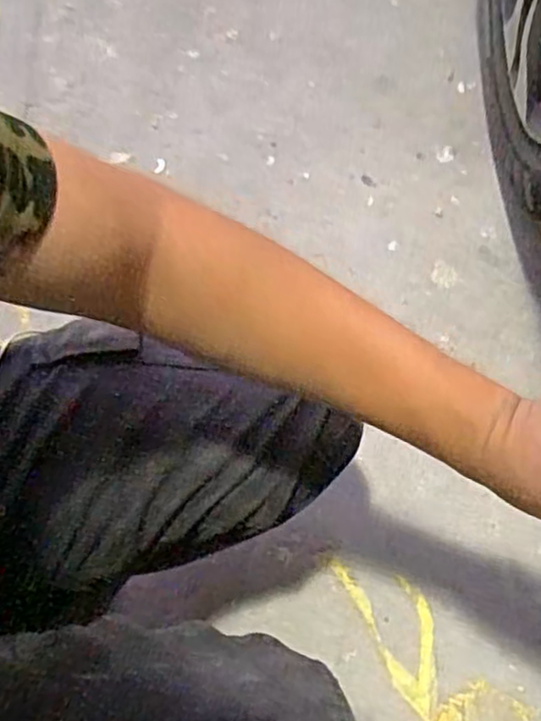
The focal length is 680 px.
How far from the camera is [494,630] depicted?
671 mm

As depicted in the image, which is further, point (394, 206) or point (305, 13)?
point (305, 13)

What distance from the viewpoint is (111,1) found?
1150mm

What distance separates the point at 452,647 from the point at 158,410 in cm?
40.9

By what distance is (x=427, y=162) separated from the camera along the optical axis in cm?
94.0

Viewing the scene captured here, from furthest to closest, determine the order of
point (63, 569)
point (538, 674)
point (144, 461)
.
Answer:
point (538, 674) → point (144, 461) → point (63, 569)

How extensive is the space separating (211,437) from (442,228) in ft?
1.687

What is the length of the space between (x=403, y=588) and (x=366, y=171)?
1.839ft

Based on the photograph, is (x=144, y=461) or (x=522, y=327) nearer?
(x=144, y=461)

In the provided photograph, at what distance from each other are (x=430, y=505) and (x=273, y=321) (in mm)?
440

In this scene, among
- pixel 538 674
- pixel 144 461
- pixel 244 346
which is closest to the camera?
pixel 244 346

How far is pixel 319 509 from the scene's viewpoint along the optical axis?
748 millimetres

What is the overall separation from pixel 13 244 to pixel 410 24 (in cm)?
91.7

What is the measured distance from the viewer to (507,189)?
84.6 centimetres

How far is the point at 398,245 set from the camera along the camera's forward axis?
2.945 ft

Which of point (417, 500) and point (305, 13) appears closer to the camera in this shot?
point (417, 500)

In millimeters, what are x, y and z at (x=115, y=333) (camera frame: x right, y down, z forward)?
(-113, -18, 520)

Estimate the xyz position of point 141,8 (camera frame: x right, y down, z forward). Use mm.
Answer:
(-196, -550, 1138)

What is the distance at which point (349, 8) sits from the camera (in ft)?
3.500

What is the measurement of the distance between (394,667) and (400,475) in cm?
20.4

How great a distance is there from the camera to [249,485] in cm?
51.9

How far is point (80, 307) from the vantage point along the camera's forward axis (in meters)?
0.358

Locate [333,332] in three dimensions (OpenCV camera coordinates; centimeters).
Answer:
(3.6, -1.5, 38.1)
